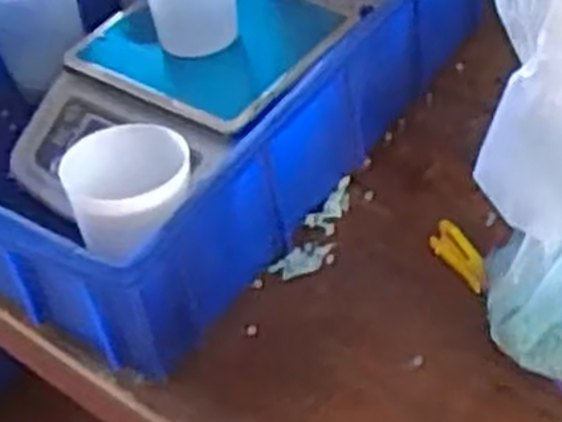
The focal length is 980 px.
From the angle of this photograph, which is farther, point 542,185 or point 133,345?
point 133,345

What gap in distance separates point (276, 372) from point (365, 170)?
0.153m

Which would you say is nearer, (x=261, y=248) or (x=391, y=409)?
(x=391, y=409)

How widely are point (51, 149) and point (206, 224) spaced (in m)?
0.174

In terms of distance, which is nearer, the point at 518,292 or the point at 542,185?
the point at 542,185

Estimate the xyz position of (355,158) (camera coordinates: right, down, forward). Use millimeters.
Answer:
(48, -34, 630)

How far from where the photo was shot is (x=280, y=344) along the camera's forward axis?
57.4cm

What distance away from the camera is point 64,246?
1.621 feet

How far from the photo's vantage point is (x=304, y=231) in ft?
2.023

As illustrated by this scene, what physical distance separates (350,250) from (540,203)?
19.1 cm

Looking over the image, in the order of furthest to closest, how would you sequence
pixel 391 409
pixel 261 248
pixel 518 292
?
pixel 261 248, pixel 391 409, pixel 518 292

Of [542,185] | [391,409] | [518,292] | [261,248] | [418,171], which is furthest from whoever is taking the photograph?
[418,171]

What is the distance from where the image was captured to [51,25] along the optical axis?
0.671 metres

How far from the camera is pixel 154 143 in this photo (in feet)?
1.732

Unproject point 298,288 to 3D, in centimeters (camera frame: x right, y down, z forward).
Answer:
(1.2, 4.6, 59.5)

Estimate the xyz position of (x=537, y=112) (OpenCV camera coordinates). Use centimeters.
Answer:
(10.6, -4.1, 39.4)

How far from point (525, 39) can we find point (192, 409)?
0.279m

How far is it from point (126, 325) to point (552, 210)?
8.91 inches

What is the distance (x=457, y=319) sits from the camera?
0.564m

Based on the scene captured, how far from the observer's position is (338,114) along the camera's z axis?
59.0cm

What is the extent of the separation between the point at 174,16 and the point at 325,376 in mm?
245

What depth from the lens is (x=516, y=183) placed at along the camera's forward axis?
0.438 metres

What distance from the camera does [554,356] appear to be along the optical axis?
480mm
